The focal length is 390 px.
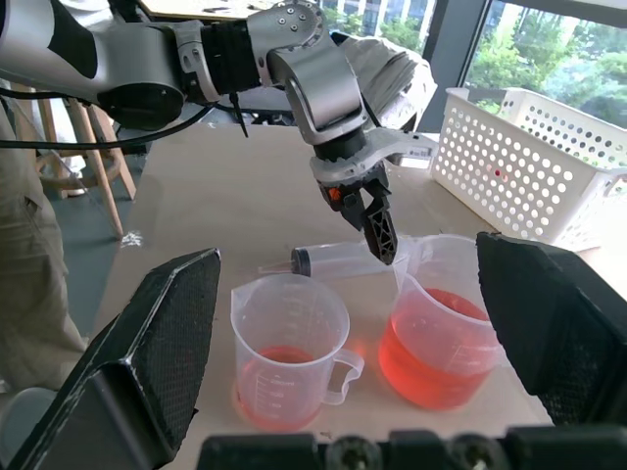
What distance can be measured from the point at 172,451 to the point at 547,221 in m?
0.479

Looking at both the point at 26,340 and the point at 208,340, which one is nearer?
the point at 208,340

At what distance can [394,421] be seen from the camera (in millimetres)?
284

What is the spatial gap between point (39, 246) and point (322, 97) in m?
0.684

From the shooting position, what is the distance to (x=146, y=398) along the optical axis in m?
0.062

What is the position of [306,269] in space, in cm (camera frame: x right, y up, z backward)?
(-0.3, -3.4, -37.7)

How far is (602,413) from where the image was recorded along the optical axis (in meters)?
0.060

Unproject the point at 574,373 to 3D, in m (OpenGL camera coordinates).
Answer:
(0.045, -0.024, -0.065)

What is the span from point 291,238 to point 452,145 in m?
0.294

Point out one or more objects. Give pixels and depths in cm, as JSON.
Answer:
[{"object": "person", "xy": [34, 255], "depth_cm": 71.0}]

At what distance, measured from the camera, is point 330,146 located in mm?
324

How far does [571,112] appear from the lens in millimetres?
529

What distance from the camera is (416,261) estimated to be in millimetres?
306

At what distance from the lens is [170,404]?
0.227 ft

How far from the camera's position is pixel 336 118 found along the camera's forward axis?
0.305 metres

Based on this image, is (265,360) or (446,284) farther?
(446,284)

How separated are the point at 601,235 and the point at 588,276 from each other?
560 millimetres

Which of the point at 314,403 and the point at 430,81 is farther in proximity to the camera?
the point at 430,81
